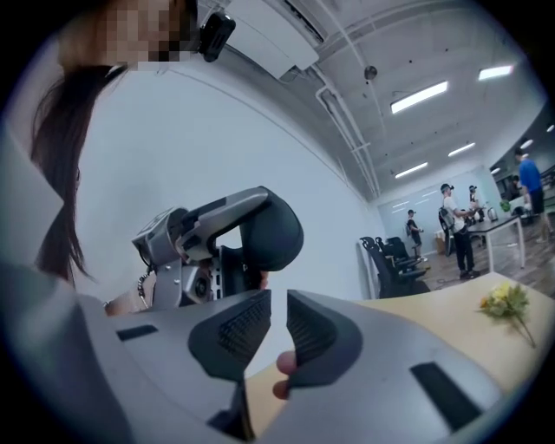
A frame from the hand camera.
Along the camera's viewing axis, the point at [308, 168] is 1088 mm out.
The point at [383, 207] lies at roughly 4291 mm from the camera.
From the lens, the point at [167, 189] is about 320 mm away.
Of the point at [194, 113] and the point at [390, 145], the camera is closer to the point at [194, 113].
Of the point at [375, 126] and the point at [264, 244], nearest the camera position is the point at [264, 244].
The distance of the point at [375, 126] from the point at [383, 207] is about 3180 mm.
